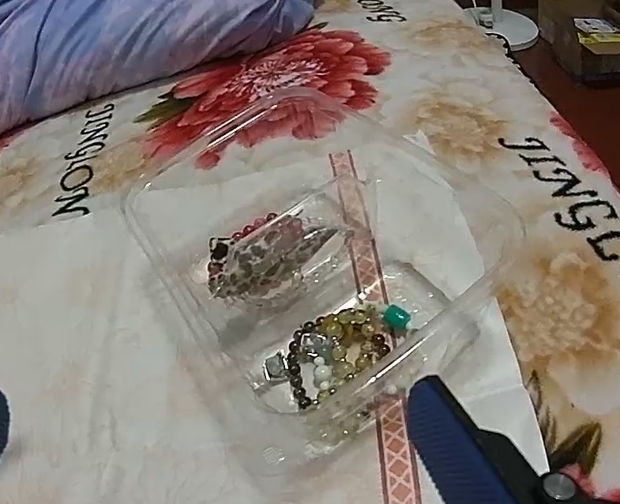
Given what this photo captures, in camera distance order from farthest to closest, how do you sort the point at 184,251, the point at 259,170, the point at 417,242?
1. the point at 259,170
2. the point at 184,251
3. the point at 417,242

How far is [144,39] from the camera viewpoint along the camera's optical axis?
0.537 metres

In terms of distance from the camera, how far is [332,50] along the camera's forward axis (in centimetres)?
55.4

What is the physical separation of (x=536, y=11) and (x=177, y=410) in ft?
5.853

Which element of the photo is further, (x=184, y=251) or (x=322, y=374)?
(x=184, y=251)

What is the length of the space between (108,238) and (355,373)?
24.2 cm

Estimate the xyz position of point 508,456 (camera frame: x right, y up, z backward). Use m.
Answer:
(0.039, -0.038, -0.081)

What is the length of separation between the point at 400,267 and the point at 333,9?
50.8 cm

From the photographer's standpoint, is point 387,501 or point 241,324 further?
point 241,324

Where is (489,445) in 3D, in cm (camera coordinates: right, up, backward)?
(3.6, -3.6, -8.5)

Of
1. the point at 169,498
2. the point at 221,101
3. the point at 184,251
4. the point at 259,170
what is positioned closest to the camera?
the point at 169,498

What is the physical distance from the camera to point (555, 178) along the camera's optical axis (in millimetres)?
361

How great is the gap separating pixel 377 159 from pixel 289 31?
31.3cm

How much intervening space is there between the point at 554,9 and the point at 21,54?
1.377 m

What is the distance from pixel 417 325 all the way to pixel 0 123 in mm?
641

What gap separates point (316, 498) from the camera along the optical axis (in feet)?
0.707

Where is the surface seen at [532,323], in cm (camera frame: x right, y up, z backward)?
(13.6, -4.2, -26.9)

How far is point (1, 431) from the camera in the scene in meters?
0.088

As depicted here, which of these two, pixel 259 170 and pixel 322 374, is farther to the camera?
pixel 259 170

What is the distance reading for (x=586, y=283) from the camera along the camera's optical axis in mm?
282

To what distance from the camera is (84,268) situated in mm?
364

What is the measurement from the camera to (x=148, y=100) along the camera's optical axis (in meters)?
0.569

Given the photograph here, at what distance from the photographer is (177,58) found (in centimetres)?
55.9
